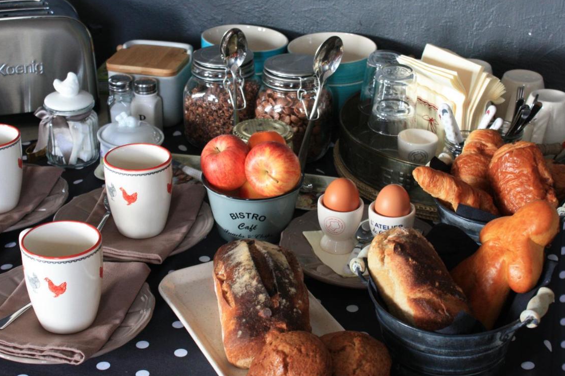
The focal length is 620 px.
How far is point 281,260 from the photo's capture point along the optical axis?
0.75 m

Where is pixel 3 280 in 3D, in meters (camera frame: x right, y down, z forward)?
(-0.36, 0.12, 0.79)

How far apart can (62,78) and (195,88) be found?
0.28m

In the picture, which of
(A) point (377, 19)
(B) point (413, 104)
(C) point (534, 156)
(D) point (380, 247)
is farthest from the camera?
(A) point (377, 19)

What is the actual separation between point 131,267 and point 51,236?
0.14 meters

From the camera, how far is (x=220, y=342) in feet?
2.31

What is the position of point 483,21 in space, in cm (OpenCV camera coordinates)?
(42, -35, 127)

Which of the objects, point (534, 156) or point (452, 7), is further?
point (452, 7)

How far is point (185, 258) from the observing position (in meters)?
0.90

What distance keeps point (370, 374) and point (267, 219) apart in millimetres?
328

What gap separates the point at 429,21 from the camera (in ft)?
4.28

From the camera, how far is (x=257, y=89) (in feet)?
3.91

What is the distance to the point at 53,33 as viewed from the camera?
1.19 m

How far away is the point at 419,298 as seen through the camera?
0.63 metres

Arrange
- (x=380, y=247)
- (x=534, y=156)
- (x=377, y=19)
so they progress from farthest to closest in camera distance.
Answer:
1. (x=377, y=19)
2. (x=534, y=156)
3. (x=380, y=247)

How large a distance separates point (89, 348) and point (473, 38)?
3.28 ft

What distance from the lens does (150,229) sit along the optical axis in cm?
89

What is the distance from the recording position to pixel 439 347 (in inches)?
24.4

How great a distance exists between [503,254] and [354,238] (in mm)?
265

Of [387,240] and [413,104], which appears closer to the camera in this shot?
[387,240]

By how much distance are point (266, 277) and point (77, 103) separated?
0.53m

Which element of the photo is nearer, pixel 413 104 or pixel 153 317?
pixel 153 317

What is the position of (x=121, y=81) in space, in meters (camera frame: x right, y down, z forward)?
(-0.30, -0.20, 1.14)
